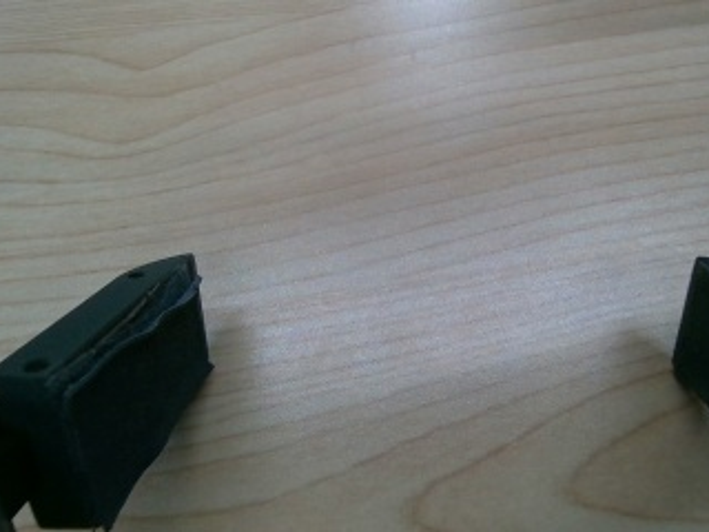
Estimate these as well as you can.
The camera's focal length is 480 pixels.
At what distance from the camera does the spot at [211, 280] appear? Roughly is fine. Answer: 108 mm.
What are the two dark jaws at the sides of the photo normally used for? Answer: Gripping and holding objects
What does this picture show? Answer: Two dark gripper fingers are held open over a bare, light-coloured wood-grain surface.
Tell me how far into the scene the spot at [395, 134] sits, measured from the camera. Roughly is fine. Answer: 120 mm.
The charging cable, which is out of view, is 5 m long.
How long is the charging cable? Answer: 5 m
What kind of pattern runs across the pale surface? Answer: Wavy wood grain lines
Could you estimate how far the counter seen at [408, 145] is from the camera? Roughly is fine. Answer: 118 mm.
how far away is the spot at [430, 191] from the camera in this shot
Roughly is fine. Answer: 112 mm.
